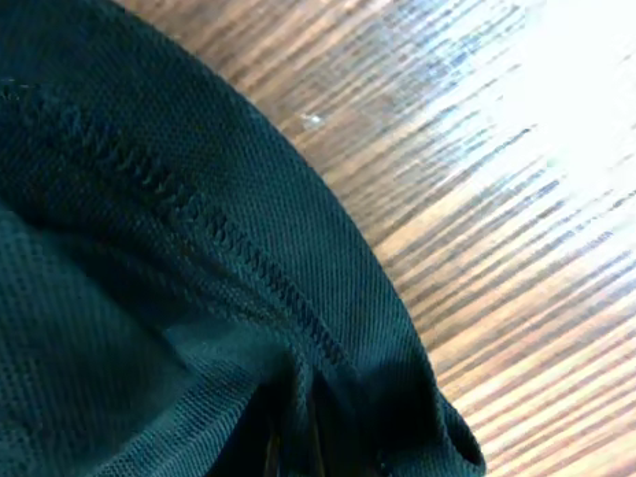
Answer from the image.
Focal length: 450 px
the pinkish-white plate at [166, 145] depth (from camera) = Not in frame.
